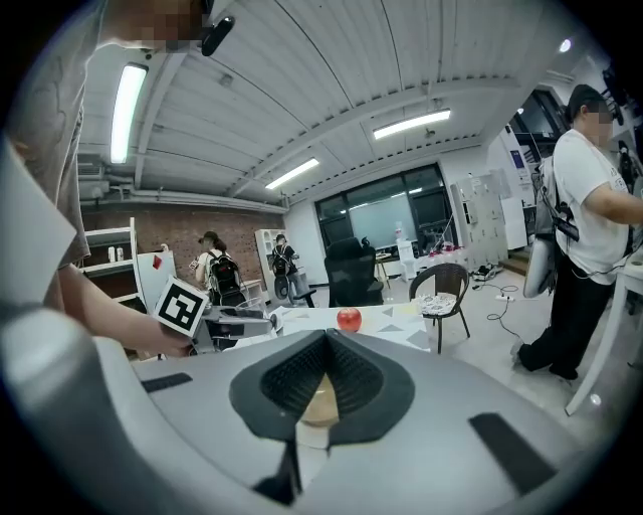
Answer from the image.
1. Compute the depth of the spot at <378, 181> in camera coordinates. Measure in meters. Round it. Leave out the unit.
3.76
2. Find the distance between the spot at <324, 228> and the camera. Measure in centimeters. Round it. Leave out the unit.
459
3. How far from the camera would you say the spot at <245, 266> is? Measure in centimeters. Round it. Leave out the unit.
338
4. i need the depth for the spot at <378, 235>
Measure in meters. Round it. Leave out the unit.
3.91
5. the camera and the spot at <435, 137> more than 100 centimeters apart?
Yes
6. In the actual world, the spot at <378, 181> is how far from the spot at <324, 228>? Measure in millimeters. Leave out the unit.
2067
